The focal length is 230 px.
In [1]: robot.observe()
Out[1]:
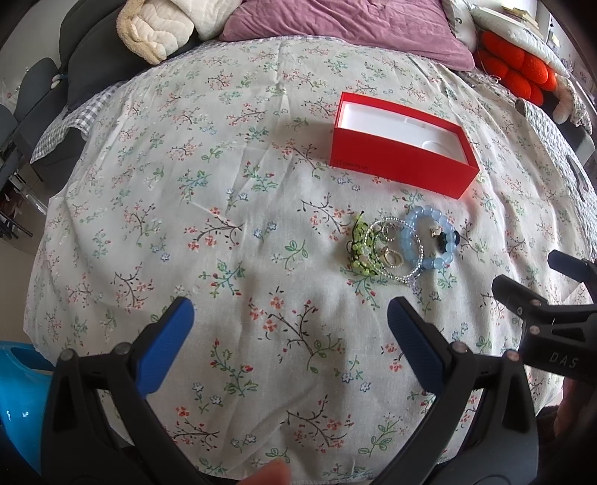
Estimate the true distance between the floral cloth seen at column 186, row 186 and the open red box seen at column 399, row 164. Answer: About 0.246 m.
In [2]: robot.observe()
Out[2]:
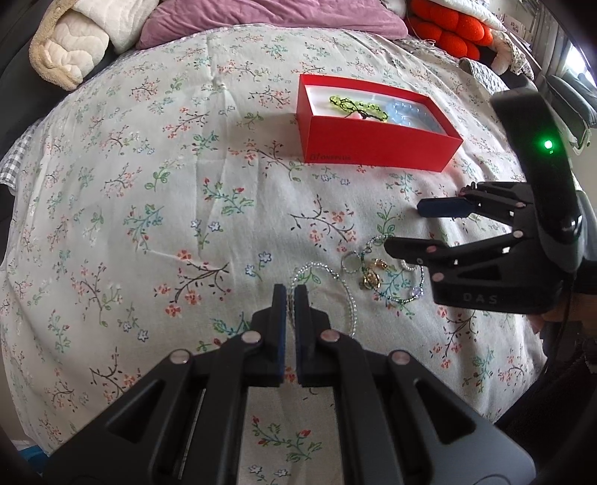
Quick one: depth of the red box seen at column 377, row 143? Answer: About 0.197 m.
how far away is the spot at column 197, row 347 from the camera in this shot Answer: About 0.133 m.
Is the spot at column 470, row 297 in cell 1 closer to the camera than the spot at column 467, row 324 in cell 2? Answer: Nope.
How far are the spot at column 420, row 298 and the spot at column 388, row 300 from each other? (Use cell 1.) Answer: About 0.033 m.
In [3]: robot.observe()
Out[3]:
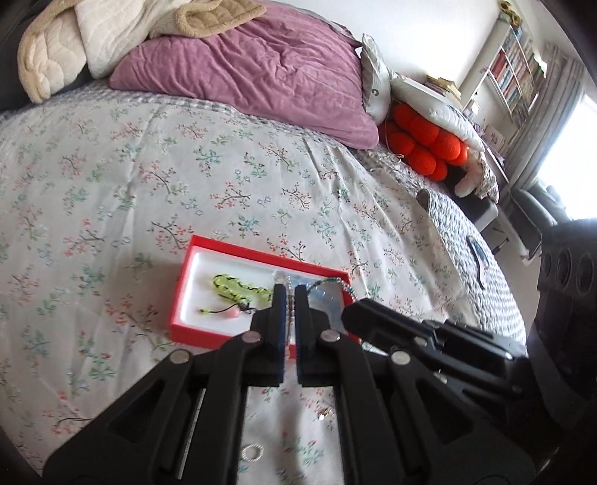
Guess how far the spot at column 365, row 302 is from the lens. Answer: About 0.123 m.
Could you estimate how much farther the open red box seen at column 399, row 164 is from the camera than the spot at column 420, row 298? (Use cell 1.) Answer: About 0.044 m.
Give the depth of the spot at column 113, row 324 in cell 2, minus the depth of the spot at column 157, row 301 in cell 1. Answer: -0.048 m.
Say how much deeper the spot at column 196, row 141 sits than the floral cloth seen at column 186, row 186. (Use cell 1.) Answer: About 0.041 m.
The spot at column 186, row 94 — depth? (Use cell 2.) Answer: About 0.260 m.
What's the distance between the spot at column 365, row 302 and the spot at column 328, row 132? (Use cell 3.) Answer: About 0.601 m.
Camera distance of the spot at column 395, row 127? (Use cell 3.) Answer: About 0.779 m.
